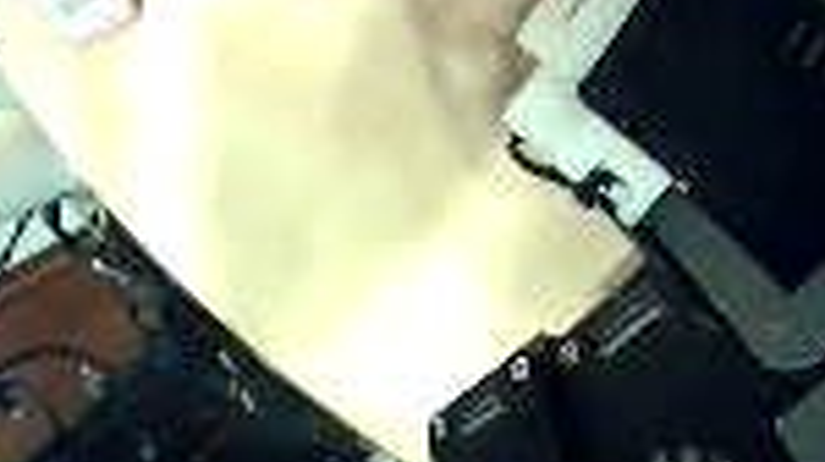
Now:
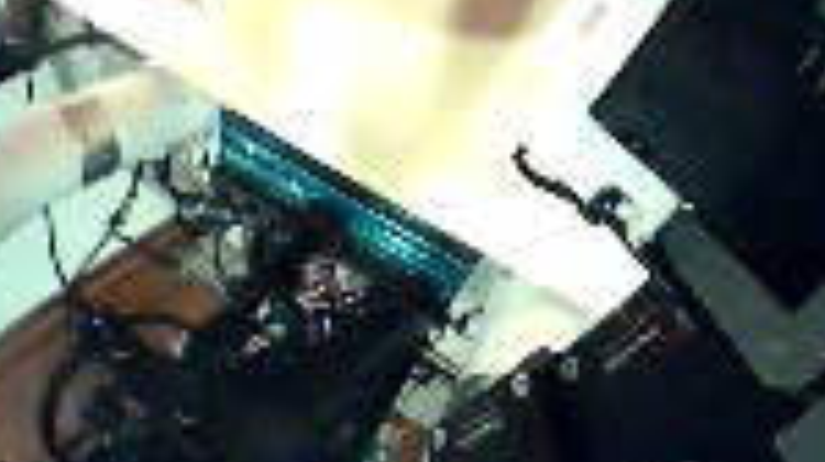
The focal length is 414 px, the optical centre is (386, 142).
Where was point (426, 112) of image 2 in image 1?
[325, 297]
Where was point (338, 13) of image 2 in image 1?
[190, 105]
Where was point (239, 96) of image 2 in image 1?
[93, 176]
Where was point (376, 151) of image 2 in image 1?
[257, 314]
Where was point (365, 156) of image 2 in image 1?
[243, 314]
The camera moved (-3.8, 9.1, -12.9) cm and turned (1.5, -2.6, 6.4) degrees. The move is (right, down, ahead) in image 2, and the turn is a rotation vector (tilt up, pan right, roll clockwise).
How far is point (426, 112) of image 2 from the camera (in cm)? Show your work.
In image 1: (325, 297)
Lens distortion: small
With the camera's turn undone = (325, 297) rotated by (-1.5, 2.6, -6.4) degrees = (362, 314)
Parallax in y = 314 - 112 = 202 px
Pixels from centre = 314 - 142 = 172 px
Depth = (focal length * move down - pixels from centre * move ahead) / parallax = (414 * 9.1 - 172 * (-12.9)) / 202 = (3767.4 - (-2218.8)) / 202 = 5986.2 / 202 = 29.6 cm
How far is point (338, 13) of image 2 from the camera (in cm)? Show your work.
In image 1: (190, 105)
Lens distortion: too large to triangulate
Depth by eye ~ 29.1 cm
